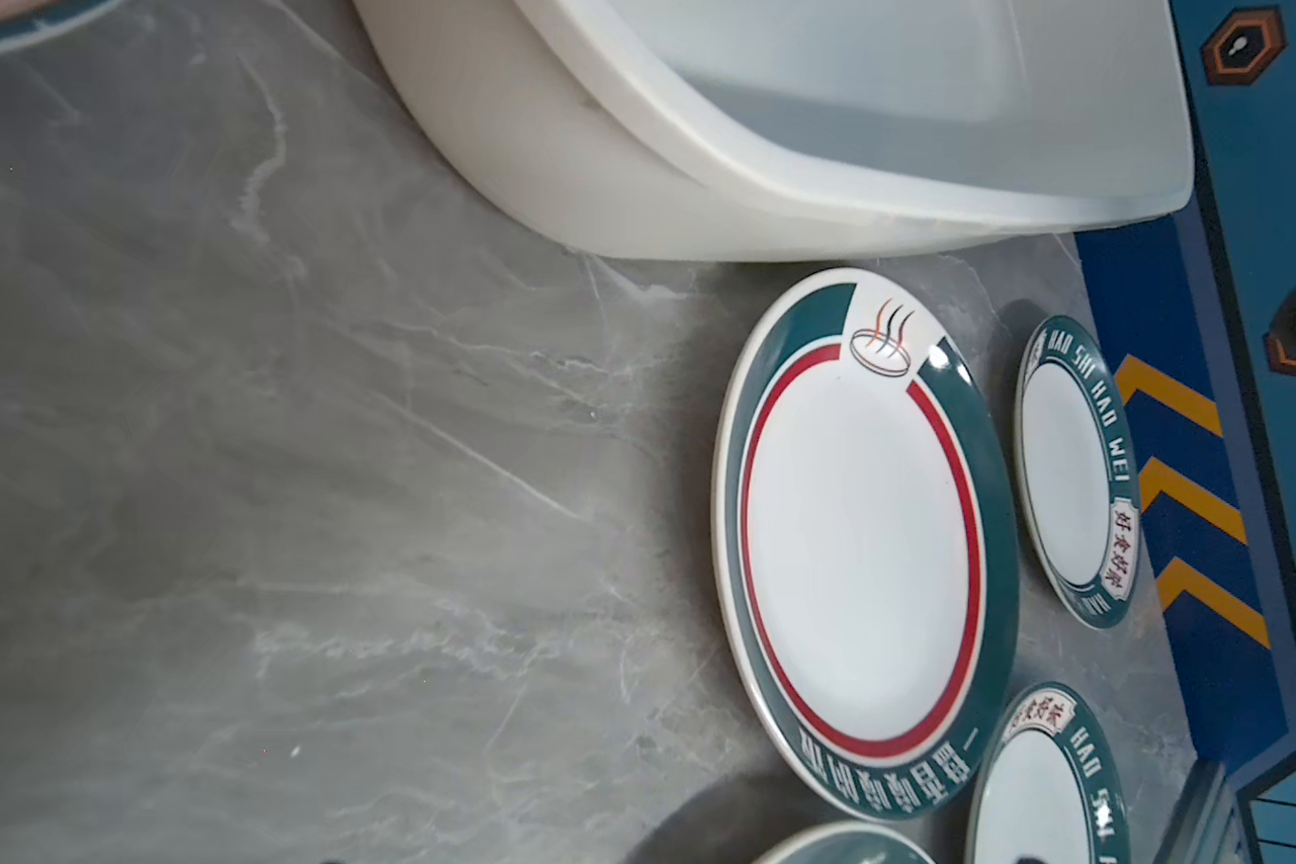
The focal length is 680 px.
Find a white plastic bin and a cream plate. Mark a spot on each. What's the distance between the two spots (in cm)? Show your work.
White plastic bin: at (912, 88), depth ≈ 36.4 cm
Cream plate: at (1073, 434), depth ≈ 45.0 cm
Gap in the image plane ≈ 21.3 cm
Depth gap = 45.0 − 36.4 = 8.6 cm
Total distance = √(gap in the image plane² + depth gap²) = √(21.3² + 8.6²) = 23.0 cm
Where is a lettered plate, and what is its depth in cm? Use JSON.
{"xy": [864, 522], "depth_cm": 29.5}
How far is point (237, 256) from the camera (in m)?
0.156
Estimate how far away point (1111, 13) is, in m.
0.401
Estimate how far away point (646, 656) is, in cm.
21.6
